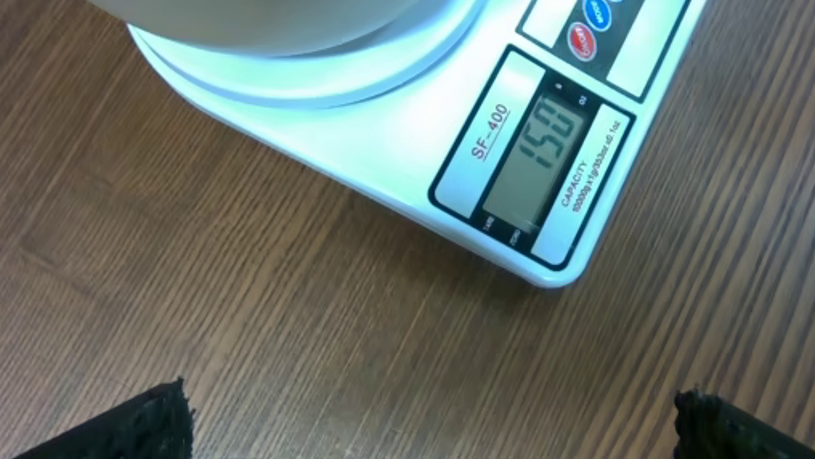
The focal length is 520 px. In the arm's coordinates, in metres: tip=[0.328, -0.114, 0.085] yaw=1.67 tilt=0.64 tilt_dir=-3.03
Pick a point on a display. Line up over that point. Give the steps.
Display: at (538, 151)
Spot straight below the gripper: (444, 373)
Gap right in the image ≈ 0.033 m
Gap up in the image ≈ 0.079 m
Image right, in the arm's axes = (cos(yaw), sin(yaw)) = (cos(1.67), sin(1.67)) = (-0.099, 0.995)
Image up, in the arm's axes = (-sin(yaw), cos(yaw)) = (-0.995, -0.099)
Move = gap right · image right + gap up · image up = 0.033 · (-0.099, 0.995) + 0.079 · (-0.995, -0.099) = (-0.082, 0.025) m
Target = tip + move = (0.328, -0.114) + (-0.082, 0.025) = (0.246, -0.089) m
Distance to move = √((-0.082)² + 0.025²) = 0.086 m
Lined up already (within 0.02 m)? 0.086 ≥ 0.02, so no
